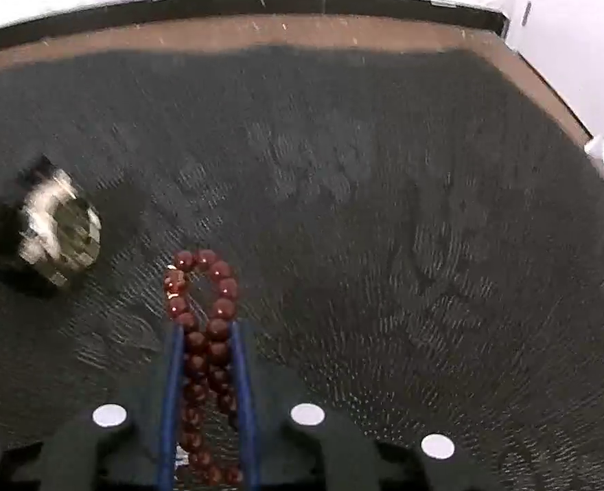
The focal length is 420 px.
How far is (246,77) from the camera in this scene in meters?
0.319

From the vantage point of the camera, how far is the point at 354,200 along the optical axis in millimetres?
248

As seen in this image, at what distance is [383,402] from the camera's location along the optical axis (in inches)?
7.04

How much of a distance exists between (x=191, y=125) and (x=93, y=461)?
251mm

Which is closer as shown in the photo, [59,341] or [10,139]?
[59,341]

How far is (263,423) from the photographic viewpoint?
8.2 cm

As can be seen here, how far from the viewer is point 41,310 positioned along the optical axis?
18.2cm

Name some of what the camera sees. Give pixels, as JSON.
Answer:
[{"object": "dark red bead bracelet", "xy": [206, 305]}]

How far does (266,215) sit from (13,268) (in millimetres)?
138

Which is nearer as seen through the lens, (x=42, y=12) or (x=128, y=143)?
(x=128, y=143)

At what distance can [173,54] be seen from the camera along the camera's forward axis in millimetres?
336

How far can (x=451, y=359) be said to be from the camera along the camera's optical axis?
0.194 m

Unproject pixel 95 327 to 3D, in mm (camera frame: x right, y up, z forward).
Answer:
(-98, -40, 182)

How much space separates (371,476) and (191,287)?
151 mm

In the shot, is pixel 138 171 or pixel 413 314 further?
pixel 138 171

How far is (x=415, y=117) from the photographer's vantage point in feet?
1.007

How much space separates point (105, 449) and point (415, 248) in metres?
0.197

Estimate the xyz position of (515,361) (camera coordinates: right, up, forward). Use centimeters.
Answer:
(11.5, -6.0, 19.6)
